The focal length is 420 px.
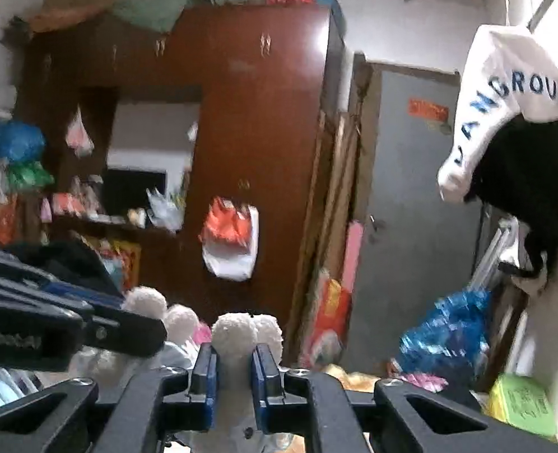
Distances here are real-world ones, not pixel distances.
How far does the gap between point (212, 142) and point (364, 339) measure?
155.0cm

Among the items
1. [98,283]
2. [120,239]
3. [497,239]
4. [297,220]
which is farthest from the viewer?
[120,239]

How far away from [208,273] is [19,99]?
92.33 inches

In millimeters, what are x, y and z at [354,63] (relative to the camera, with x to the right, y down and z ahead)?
(557, -1166, 2814)

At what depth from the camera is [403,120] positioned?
251.2 cm

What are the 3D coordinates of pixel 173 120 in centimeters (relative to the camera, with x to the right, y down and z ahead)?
(-80.3, -82.9, 310.2)

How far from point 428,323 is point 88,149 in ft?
8.879

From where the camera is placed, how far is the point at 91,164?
10.215 feet

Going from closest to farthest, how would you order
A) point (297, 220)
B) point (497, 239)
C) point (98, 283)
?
1. point (98, 283)
2. point (497, 239)
3. point (297, 220)

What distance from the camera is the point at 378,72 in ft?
8.877

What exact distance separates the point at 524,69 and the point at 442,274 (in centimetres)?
159.4

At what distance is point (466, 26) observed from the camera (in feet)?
8.515

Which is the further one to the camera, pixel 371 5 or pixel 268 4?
pixel 371 5

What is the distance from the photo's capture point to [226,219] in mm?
2424

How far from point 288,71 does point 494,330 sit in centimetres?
179.9

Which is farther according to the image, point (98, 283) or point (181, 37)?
point (181, 37)

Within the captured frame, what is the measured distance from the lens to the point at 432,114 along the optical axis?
2.466 meters

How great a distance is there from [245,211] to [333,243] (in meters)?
0.605

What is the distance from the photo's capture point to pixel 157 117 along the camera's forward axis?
3.144 m

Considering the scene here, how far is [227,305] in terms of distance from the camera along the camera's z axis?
8.124 feet

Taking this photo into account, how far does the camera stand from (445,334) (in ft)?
4.541

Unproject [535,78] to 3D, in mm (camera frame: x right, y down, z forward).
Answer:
(829, -478, 1095)
